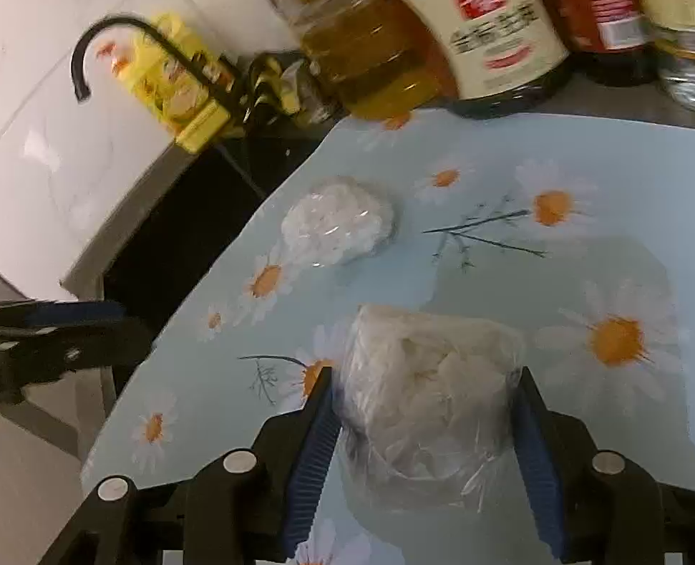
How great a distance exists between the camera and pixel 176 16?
0.624 meters

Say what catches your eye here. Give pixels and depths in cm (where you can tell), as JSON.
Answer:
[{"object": "crumpled clear plastic wad", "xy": [426, 400]}, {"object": "curved faucet", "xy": [166, 43], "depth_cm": 54.6}, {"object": "bottles", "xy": [372, 59], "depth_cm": 29.8}]

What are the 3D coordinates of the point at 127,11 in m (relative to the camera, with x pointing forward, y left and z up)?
(0.612, 0.421, 0.473)

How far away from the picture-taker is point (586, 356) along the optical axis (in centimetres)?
13.4

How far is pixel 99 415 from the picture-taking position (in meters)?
0.364

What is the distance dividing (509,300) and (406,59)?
0.213 meters

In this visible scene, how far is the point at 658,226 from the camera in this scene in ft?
0.461

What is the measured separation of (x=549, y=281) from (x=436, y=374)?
0.285 ft

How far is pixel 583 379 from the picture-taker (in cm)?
13.0

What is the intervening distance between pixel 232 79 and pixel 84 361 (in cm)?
59.6

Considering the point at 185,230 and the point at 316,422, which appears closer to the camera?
the point at 316,422

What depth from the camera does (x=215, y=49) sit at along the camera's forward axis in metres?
0.694

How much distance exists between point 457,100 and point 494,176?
2.81 inches

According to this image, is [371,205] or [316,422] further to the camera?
[371,205]

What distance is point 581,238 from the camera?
162 mm

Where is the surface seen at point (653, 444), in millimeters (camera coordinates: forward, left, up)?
(102, -90, -50)

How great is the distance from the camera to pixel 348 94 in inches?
13.33

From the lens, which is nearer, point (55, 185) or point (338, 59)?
point (338, 59)
